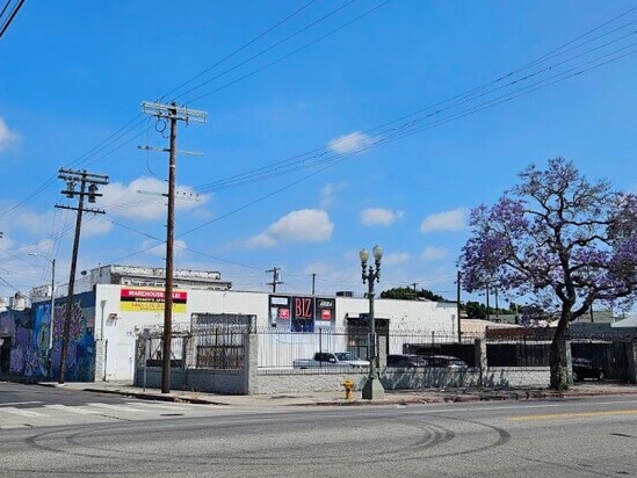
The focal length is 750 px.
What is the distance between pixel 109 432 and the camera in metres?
15.4

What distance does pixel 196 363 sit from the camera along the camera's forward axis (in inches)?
1362

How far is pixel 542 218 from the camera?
32.2 m

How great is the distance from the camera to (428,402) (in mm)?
27246

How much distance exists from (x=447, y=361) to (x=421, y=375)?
12.8ft

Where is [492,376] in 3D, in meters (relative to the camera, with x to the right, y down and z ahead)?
(8.33, 6.58, 35.88)

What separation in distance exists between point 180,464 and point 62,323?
144ft

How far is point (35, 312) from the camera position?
56632mm

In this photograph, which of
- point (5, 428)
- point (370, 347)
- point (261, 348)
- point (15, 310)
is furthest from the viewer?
point (15, 310)

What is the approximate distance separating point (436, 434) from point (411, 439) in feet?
3.15

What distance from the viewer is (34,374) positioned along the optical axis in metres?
55.5

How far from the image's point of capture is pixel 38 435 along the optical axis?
1494 cm

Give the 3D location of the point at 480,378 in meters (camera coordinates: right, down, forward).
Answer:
(7.69, 6.62, 35.49)

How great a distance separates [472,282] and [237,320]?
24.0 metres

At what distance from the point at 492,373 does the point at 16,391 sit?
22186 millimetres

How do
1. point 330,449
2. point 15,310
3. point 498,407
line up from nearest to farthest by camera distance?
1. point 330,449
2. point 498,407
3. point 15,310

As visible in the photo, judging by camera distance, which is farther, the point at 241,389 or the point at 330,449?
the point at 241,389

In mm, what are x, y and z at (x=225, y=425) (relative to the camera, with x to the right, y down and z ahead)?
(-2045, 4110, 16660)

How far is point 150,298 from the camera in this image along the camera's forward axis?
49550mm

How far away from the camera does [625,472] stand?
1061 cm

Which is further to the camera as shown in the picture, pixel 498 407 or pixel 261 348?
pixel 261 348

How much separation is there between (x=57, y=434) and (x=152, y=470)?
5621mm
